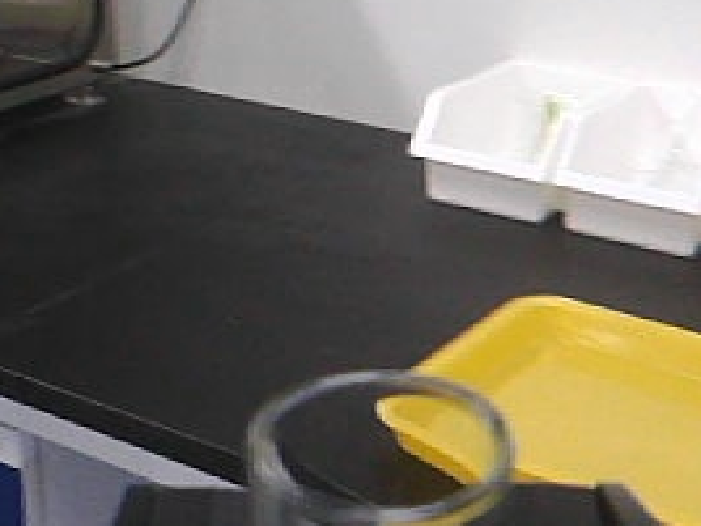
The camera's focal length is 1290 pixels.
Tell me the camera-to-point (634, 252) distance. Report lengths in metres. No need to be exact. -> 1.2 meters.
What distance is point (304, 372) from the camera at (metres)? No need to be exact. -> 1.0 meters.
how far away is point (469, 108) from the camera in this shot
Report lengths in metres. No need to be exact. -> 1.4 meters.
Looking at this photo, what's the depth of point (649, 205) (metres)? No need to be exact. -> 1.2 meters.
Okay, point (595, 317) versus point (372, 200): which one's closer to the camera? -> Point (595, 317).
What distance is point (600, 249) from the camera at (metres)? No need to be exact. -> 1.3 meters.
